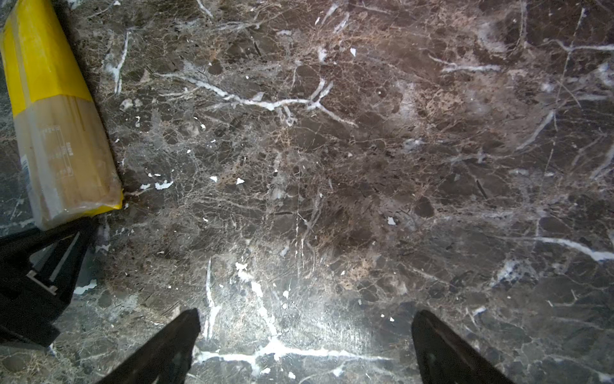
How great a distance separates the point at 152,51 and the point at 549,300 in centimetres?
44.2

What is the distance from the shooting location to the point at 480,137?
18.8 centimetres

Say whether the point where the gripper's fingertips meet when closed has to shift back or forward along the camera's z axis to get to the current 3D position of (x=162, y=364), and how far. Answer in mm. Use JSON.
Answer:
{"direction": "back", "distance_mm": 21}

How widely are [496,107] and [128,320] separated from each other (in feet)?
1.317

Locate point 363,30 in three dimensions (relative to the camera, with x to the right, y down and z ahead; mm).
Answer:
(58, -154, 211)

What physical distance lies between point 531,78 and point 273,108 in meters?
0.231

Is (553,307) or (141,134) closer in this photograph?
(553,307)

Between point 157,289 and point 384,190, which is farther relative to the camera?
point 157,289

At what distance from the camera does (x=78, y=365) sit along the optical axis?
0.742ft

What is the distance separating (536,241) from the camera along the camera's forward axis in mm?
176

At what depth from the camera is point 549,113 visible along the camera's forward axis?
0.182m

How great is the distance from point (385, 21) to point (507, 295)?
0.252m

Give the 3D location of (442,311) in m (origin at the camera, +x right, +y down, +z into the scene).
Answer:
(0.117, 0.089, 0.181)

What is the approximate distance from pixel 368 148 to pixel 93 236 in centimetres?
30.4

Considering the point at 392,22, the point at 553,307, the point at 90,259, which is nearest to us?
the point at 553,307

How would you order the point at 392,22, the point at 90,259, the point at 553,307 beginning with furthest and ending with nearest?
the point at 90,259
the point at 392,22
the point at 553,307

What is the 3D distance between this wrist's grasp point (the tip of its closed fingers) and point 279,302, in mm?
117

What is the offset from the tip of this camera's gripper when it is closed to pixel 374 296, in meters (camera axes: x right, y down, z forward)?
(0.063, 0.031, 0.096)

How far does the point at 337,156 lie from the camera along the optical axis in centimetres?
20.5

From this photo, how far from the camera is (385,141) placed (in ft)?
0.654

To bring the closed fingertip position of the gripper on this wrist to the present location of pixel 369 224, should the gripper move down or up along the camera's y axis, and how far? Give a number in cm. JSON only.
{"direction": "up", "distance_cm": 2.8}

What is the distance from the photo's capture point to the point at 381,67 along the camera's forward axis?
205mm

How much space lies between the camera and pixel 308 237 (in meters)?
0.203

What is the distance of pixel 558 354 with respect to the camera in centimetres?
16.7

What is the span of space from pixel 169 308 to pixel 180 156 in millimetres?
146

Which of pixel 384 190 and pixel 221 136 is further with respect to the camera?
pixel 221 136

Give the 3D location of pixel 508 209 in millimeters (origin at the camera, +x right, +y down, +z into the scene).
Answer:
(172, 9, 181)
